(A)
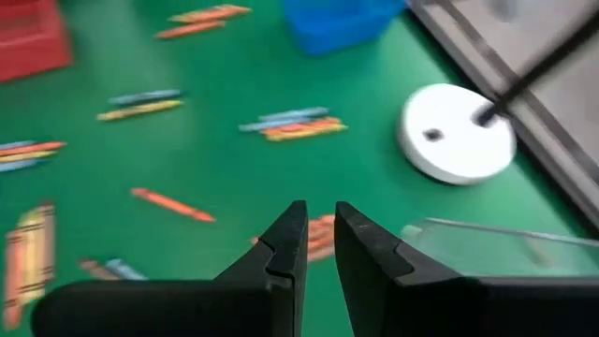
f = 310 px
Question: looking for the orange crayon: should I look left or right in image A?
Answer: Left.

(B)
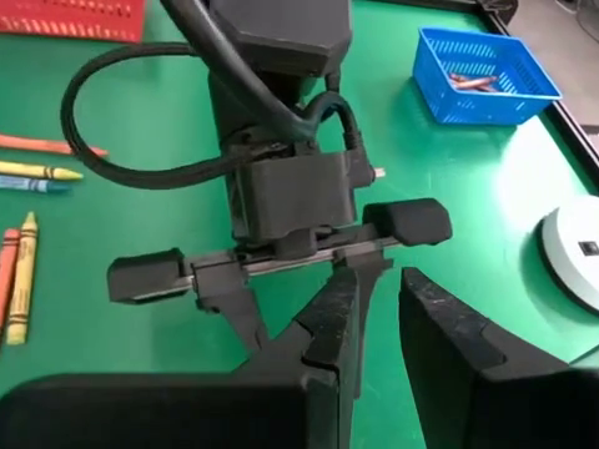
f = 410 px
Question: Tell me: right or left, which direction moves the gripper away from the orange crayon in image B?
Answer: Right.

